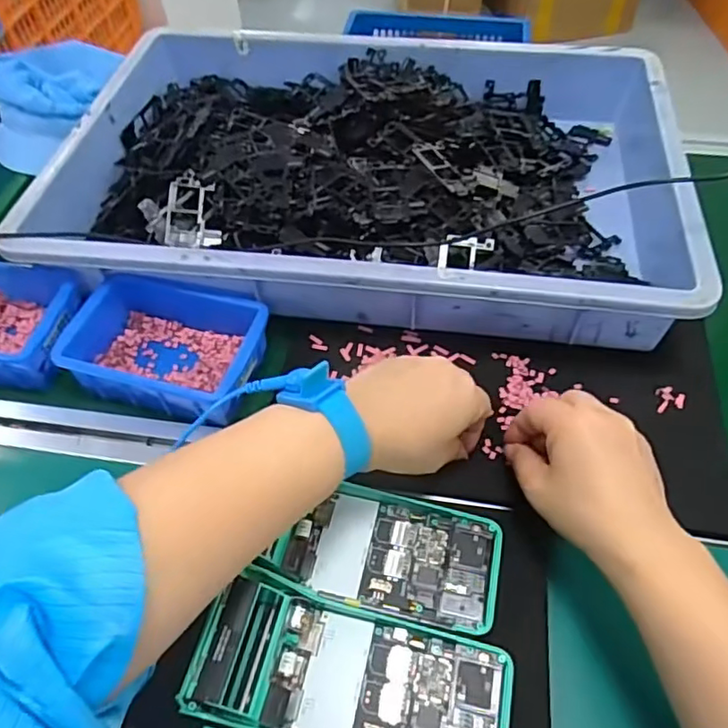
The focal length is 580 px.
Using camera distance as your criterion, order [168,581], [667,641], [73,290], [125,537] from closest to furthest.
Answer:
[125,537]
[168,581]
[667,641]
[73,290]

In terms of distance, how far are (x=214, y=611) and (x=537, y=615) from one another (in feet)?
0.651

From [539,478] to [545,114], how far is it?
436mm

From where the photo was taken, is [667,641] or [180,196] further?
[180,196]

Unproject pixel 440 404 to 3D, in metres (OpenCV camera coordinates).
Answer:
(0.046, 0.025, 0.352)

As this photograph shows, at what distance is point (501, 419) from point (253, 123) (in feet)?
1.166

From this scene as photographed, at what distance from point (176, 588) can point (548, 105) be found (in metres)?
0.613

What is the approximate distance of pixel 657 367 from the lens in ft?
1.536

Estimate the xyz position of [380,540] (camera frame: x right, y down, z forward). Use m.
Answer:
(0.011, 0.116, 0.380)

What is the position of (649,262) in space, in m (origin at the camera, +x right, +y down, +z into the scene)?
(0.256, -0.091, 0.524)

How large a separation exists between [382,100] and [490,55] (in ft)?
0.427

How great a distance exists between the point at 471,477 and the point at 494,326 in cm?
12.6

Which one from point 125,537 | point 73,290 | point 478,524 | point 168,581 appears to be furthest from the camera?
point 73,290

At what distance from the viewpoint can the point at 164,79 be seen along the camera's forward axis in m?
0.643

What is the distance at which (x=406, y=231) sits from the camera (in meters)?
0.490

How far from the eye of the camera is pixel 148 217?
49.8 centimetres

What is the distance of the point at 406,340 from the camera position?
493 mm

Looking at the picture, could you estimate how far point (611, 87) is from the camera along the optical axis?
0.622m

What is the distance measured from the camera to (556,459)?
34.9cm

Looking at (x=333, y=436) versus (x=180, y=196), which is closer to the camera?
(x=333, y=436)

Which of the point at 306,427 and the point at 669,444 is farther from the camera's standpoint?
the point at 669,444

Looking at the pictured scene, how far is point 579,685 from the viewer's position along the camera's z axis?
353 millimetres

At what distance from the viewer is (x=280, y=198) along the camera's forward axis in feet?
1.637
